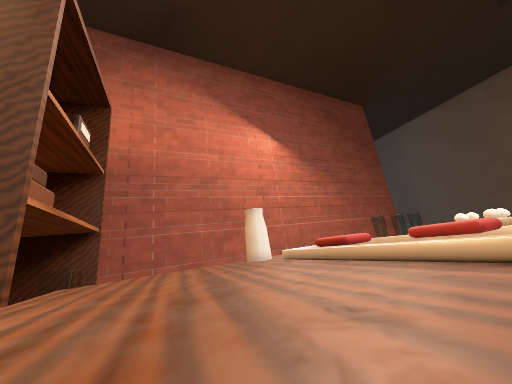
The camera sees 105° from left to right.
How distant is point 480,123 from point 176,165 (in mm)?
6111

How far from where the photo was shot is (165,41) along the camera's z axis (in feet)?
8.47

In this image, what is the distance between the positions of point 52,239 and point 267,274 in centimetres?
166.4

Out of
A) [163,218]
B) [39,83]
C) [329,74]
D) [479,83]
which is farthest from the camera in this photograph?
[479,83]

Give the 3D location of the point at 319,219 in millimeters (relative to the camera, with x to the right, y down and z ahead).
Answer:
(958, 415, 2939)

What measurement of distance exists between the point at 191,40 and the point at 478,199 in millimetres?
6232

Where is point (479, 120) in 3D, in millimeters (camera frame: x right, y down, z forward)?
(4770, -1526, 4159)

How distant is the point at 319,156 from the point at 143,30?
300.2 centimetres

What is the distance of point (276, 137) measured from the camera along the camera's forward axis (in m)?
3.06

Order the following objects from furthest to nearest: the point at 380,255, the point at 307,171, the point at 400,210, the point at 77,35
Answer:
the point at 400,210, the point at 307,171, the point at 77,35, the point at 380,255

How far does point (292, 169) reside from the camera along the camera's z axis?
118.31 inches

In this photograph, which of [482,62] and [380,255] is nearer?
[380,255]

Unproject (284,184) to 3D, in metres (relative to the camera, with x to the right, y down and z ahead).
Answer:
(0.418, -0.110, 2.856)

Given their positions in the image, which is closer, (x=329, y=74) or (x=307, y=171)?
(x=307, y=171)

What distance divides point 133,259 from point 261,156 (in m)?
1.96

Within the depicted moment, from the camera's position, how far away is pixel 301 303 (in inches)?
7.19

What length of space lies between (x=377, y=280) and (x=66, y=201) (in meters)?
1.89

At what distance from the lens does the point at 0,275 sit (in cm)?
55.9

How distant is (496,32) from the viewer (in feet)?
10.02

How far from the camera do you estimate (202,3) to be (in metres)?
2.24

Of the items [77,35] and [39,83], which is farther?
[77,35]

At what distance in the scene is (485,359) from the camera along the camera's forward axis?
8.1 centimetres

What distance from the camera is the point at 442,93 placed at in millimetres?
4343
